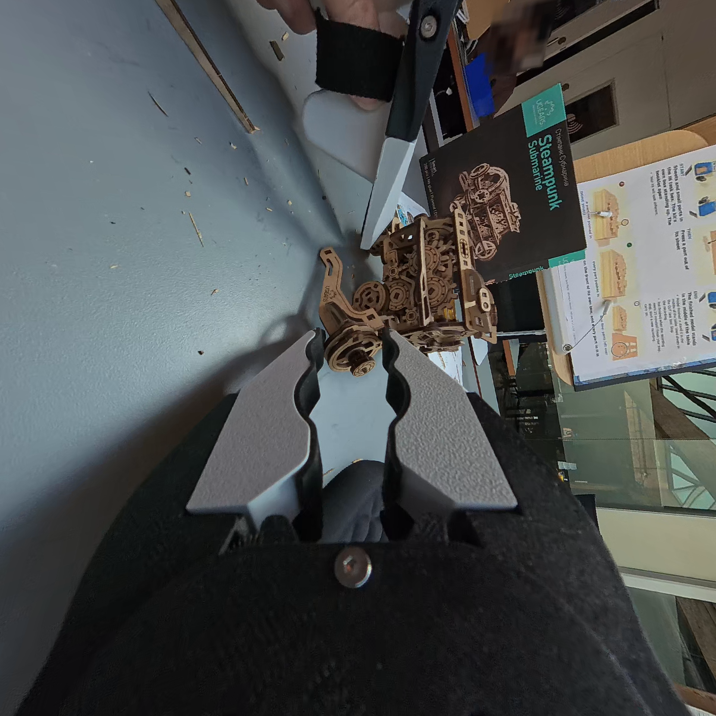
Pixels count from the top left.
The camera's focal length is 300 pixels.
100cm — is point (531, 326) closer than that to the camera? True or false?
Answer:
False.
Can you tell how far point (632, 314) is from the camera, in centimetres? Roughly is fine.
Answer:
About 45cm.
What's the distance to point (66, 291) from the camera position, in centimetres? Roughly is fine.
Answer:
About 8cm.
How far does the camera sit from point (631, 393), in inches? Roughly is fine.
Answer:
About 145in.
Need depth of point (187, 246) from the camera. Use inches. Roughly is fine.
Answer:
About 5in.
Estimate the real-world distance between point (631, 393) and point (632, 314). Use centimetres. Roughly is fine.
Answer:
About 441cm.
